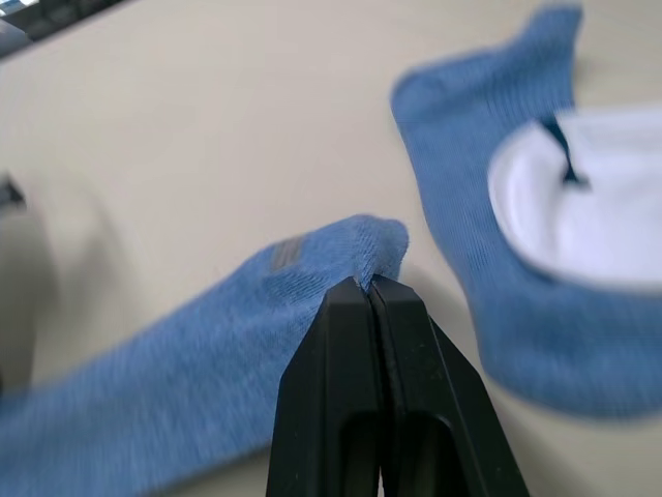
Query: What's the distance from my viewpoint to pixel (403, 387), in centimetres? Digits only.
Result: 6.0
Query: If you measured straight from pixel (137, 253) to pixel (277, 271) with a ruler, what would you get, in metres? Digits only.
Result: 0.103
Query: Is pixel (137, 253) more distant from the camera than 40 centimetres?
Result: nope
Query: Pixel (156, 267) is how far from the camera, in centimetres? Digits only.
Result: 18.8
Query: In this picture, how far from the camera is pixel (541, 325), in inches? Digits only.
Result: 4.7
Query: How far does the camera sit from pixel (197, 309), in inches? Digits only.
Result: 5.7
